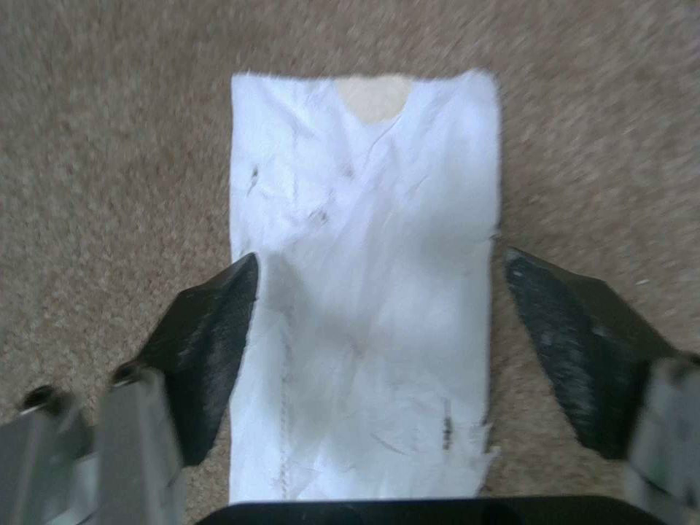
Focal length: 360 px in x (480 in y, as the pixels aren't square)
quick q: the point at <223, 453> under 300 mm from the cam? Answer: yes
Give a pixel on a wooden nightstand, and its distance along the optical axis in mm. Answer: no wooden nightstand visible
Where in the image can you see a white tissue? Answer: <364, 219>
